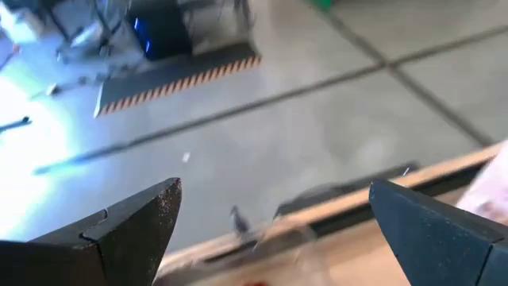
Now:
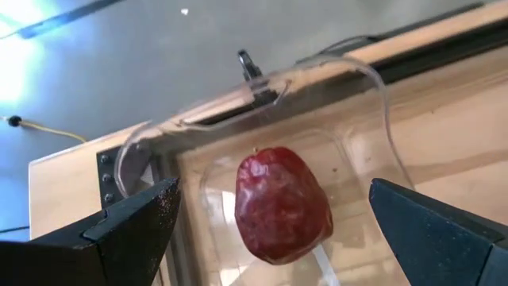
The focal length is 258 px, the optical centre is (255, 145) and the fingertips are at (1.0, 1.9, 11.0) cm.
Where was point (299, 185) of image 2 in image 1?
out of view
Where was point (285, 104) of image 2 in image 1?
[261, 248]
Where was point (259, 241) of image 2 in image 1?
out of view
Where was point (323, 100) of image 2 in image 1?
[283, 247]
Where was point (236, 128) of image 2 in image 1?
[227, 267]
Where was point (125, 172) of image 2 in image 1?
out of view
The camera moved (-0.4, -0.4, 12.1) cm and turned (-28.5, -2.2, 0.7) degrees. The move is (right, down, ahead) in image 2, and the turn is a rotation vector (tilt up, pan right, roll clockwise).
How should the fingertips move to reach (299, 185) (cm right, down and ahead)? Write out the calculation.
Match in image 1: out of view, so can't triangulate
Depth ≈ 18.3 cm
Right of the camera = (x − centre x) × depth / focal length = (299 − 255) × 18.3 / 258 = 3.1 cm
Down from the camera = (y − centre y) × depth / focal length = (185 − 145) × 18.3 / 258 = 2.8 cm
From the fingertips = (right, down, depth) − fingertips = (3.1, 2.8, 18.3) − (1.0, 1.9, 11.0) = (2.1, 0.9, 7.3) cm
Would closing now pinch that exact spot? no
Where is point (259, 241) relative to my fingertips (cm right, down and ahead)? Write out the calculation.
Match in image 1: out of view, so can't triangulate
Depth ≈ 17.7 cm
Right of the camera = (x − centre x) × depth / focal length = (259 − 255) × 17.7 / 258 = 0.3 cm
Down from the camera = (y − centre y) × depth / focal length = (241 − 145) × 17.7 / 258 = 6.6 cm
From the fingertips = (right, down, depth) − fingertips = (0.3, 6.6, 17.7) − (1.0, 1.9, 11.0) = (-0.7, 4.7, 6.7) cm
Would closing now pinch that exact spot? no
